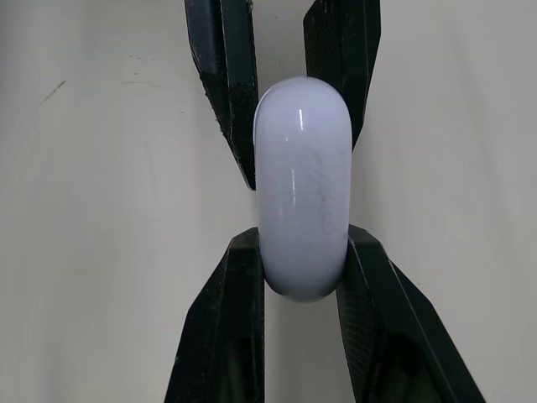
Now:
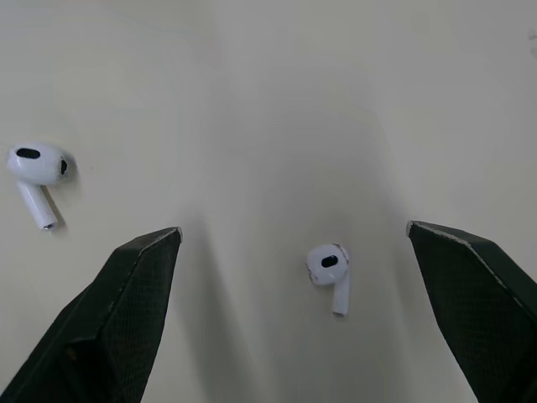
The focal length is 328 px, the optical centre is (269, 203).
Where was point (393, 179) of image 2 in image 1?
out of view
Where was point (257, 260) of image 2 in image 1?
out of view
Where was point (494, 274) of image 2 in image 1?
on the gripper
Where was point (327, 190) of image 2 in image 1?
out of view
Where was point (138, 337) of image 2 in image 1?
on the gripper
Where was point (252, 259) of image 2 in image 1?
out of view
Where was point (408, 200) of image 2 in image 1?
out of view
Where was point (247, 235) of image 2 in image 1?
out of view
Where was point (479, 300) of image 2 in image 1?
on the gripper
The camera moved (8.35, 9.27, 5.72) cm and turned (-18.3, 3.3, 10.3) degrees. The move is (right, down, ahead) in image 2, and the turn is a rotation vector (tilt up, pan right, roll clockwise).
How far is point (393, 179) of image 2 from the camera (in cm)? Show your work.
In image 1: out of view, so can't triangulate
Depth by eye: about 13.2 cm
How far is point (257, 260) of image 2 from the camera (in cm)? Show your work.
In image 1: out of view, so can't triangulate
Depth by eye: about 13.1 cm
